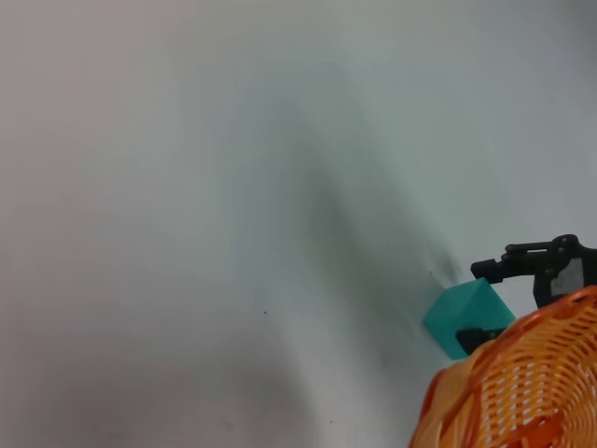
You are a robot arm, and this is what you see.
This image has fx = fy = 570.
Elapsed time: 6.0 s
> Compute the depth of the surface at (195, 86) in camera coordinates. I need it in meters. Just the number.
0.338
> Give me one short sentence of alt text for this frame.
A wrist-camera view of a pale surface, with a teal cube, black gripper fingers and an orange woven basket at the lower right.
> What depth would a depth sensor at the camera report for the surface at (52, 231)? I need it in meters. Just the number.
0.293
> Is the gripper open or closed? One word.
Open
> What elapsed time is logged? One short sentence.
The logged elapsed time is 6.0 s.
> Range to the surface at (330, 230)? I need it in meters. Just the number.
0.356
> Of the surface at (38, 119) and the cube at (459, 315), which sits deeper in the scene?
cube at (459, 315)
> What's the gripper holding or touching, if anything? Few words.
A teal cube
